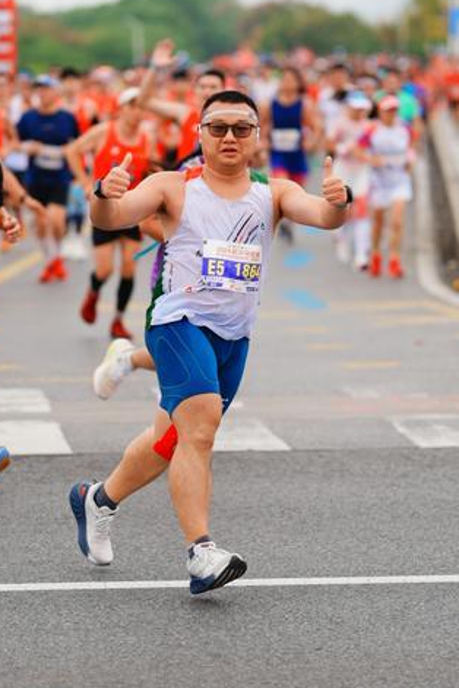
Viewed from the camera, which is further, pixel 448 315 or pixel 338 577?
pixel 448 315

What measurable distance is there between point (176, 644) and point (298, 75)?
67.7 ft

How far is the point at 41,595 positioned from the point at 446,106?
64.8 m

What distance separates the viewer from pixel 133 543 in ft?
30.4

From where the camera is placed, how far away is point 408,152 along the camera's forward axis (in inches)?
957

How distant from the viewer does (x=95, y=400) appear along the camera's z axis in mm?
14251

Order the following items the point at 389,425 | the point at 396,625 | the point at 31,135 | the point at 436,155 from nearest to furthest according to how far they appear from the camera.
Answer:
the point at 396,625 → the point at 389,425 → the point at 31,135 → the point at 436,155

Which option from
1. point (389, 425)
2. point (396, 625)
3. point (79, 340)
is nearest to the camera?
point (396, 625)

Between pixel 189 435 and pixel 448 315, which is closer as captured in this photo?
pixel 189 435

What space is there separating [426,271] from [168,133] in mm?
4039

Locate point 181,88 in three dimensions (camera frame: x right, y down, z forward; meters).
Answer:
(-0.57, -3.07, 30.08)

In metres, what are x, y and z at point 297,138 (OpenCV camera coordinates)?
(0.73, -2.21, 26.89)

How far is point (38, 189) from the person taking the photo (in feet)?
76.2

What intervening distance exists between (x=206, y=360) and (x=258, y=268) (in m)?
0.36

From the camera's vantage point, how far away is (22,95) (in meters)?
33.3

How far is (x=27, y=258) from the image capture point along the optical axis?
2722cm

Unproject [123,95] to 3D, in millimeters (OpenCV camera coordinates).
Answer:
(-723, -1691, 17053)

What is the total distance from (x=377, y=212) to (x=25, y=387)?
1037cm

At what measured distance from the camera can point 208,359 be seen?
8335 mm

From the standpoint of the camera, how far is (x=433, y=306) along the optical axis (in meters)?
21.2

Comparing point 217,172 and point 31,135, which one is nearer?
point 217,172

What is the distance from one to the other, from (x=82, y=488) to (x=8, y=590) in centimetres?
59

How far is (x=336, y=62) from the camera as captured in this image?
3825 centimetres
